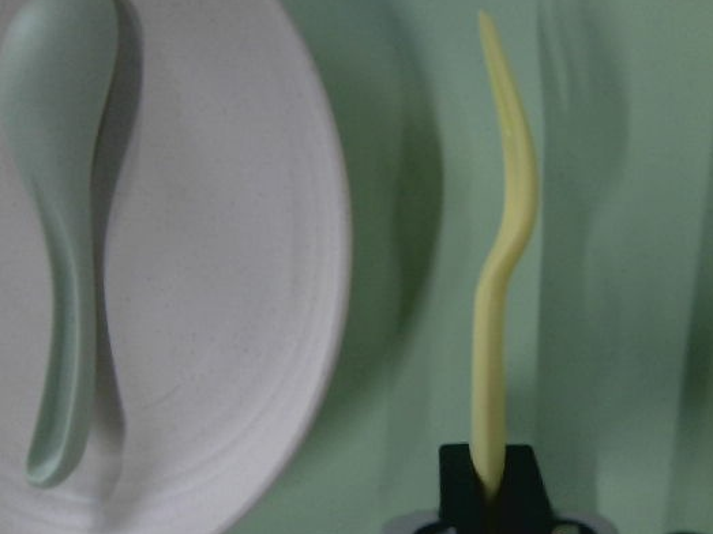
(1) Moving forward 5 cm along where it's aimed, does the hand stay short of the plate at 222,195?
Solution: no
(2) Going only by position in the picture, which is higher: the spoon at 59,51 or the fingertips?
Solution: the spoon at 59,51
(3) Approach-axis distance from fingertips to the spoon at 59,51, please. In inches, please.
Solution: 0.9 in
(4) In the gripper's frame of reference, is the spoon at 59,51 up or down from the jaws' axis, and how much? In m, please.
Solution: up by 0.113 m
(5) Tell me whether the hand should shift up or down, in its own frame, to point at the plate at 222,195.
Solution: up
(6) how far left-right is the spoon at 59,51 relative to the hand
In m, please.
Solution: left by 0.116 m
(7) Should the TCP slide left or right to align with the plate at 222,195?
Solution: left
